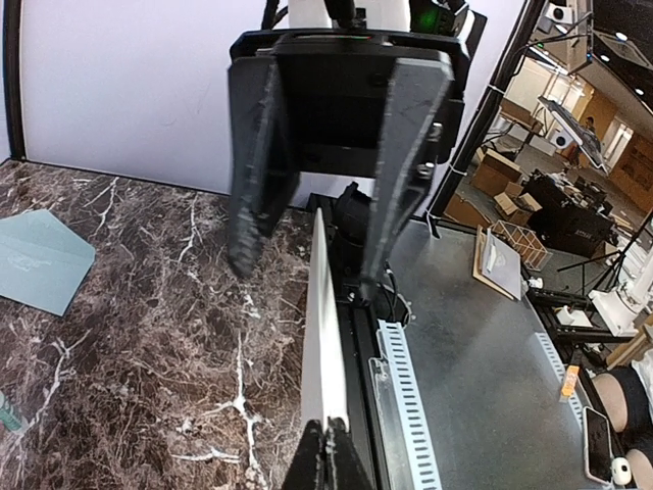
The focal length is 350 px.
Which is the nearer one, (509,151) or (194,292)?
(194,292)

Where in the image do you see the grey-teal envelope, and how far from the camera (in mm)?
(41, 260), 398 mm

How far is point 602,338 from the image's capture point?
0.648 meters

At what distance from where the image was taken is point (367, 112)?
14.3cm

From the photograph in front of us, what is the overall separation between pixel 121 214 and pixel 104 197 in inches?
2.63

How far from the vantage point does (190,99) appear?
0.606m

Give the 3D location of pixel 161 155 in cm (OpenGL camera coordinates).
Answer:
(-33.0, 19.2, -67.4)

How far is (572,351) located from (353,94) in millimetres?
771

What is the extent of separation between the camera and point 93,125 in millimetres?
610

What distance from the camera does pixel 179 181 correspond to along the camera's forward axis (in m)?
0.716

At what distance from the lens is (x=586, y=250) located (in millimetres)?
3011

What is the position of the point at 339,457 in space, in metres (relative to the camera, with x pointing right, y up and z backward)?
(0.005, -0.048, -0.070)

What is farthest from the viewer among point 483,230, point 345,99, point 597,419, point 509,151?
point 509,151

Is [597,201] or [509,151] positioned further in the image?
[509,151]

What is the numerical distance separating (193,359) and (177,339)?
3.6 cm

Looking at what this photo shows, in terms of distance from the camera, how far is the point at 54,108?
57.0 cm

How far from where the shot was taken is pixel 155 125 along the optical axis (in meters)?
0.630

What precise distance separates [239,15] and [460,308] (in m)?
0.663
